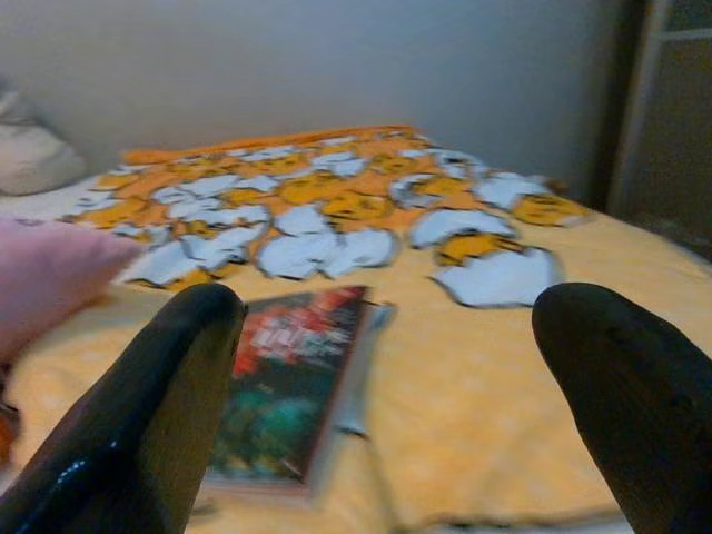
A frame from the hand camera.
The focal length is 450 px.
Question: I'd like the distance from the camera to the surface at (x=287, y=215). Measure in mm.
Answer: 707 mm

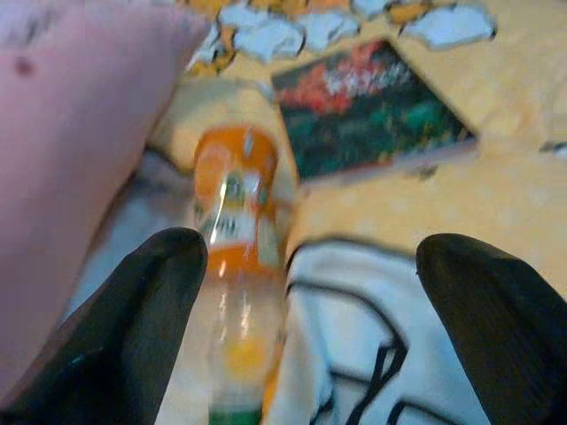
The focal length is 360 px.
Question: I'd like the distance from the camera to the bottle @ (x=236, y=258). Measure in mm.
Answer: 199 mm

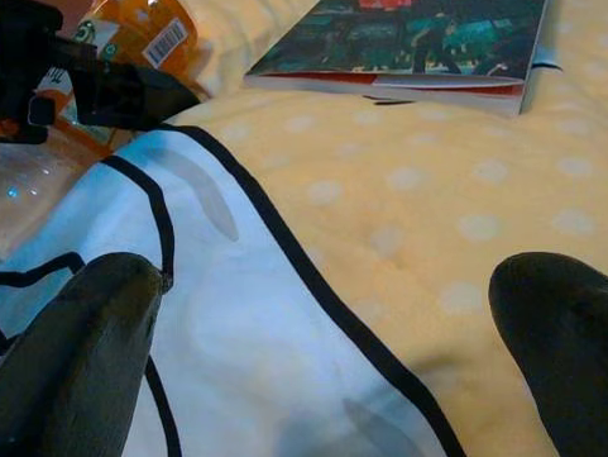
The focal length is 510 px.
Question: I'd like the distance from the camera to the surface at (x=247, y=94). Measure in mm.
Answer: 259 mm

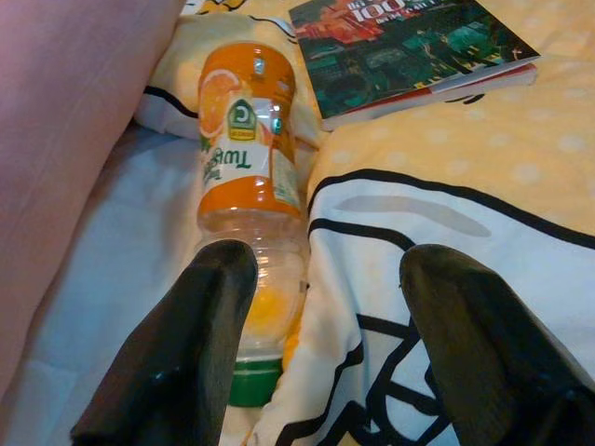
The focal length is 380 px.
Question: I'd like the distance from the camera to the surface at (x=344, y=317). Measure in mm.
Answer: 167 mm

